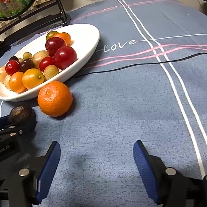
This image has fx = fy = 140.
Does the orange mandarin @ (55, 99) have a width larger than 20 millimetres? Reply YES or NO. YES.
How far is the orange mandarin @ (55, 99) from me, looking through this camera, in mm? Around 166 millimetres.
